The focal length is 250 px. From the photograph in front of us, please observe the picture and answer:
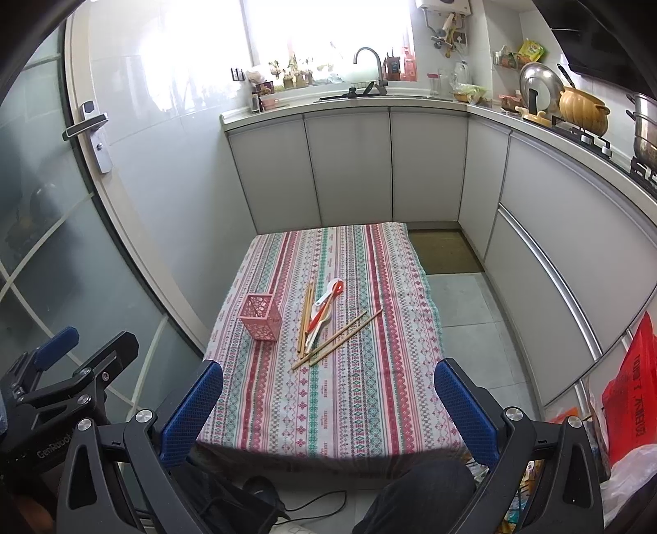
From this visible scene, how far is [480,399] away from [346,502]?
0.769m

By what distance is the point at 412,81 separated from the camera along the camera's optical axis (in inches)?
46.95

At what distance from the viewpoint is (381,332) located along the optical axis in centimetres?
61.6

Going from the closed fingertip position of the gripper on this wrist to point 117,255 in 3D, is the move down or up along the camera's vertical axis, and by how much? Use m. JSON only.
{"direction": "up", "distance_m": 0.110}

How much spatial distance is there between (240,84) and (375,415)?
176.5 cm

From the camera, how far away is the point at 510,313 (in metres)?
0.842

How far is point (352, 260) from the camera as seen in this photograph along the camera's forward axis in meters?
0.826

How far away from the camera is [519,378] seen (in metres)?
0.731

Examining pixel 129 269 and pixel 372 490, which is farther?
pixel 372 490

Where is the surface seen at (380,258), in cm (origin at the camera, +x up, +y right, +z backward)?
(10.1, 16.5, -81.7)

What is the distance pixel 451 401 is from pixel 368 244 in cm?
81.5

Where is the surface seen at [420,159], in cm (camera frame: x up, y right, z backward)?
(66.2, 46.0, -111.2)

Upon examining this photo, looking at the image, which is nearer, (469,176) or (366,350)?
(366,350)

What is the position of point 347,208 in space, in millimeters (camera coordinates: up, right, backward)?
(445, 95, -1357)

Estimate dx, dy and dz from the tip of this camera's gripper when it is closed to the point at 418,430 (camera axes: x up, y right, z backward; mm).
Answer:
(-250, 177, -304)

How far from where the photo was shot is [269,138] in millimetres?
1074

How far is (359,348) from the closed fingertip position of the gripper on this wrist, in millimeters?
478

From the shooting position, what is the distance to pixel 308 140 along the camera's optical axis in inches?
42.70

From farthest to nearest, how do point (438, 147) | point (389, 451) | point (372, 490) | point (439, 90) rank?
point (439, 90)
point (438, 147)
point (372, 490)
point (389, 451)

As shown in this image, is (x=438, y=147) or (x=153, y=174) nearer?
(x=153, y=174)

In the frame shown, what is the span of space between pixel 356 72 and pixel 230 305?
1.403 meters

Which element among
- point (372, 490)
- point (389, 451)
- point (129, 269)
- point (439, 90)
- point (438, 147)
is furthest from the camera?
point (439, 90)

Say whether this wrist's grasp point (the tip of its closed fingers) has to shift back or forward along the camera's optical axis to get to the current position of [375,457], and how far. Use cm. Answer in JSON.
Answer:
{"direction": "forward", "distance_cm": 28.4}

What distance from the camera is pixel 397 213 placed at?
1357 millimetres

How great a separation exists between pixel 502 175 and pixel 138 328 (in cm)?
130.2

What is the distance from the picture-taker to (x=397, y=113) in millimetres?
956

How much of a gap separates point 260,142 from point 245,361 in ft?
3.462
